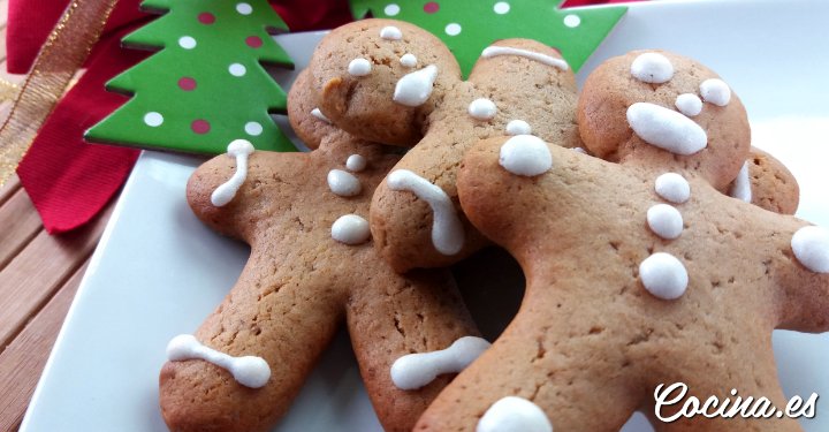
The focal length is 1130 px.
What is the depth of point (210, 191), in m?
0.26
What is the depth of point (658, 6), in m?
0.31
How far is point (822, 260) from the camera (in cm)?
21.4
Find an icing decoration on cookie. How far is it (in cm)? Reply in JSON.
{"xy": [221, 360], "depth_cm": 22.6}
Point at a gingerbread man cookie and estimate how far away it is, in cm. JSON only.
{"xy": [434, 121], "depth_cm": 24.4}
